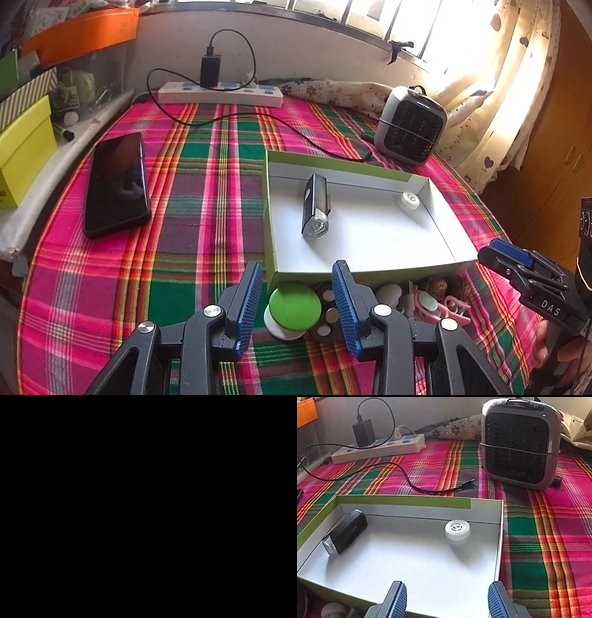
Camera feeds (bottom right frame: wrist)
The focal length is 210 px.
The width of the small white round cap near (457,531) is 2.6 centimeters.
Taking depth into account, the black bike light near (346,533) and the grey heater near (520,446) are 25.8 centimeters apart.
